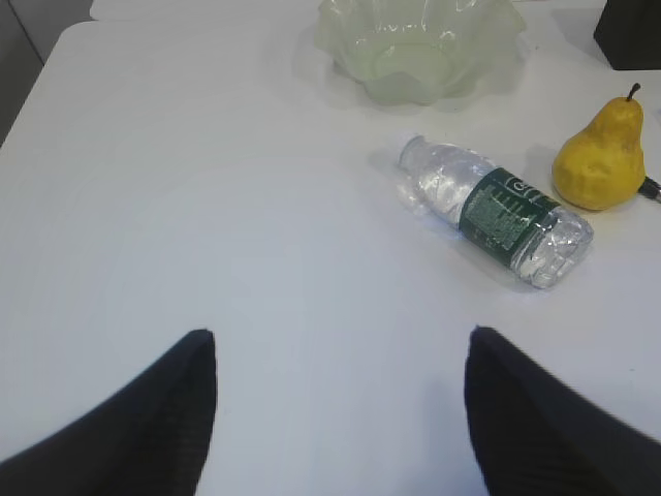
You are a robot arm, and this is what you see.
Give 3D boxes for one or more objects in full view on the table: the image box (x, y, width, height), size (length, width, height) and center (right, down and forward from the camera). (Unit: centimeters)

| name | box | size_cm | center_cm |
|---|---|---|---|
| clear plastic water bottle | [399, 135, 195, 153] | [16.7, 4.9, 5.7] | [11.2, -3.1, 40.1] |

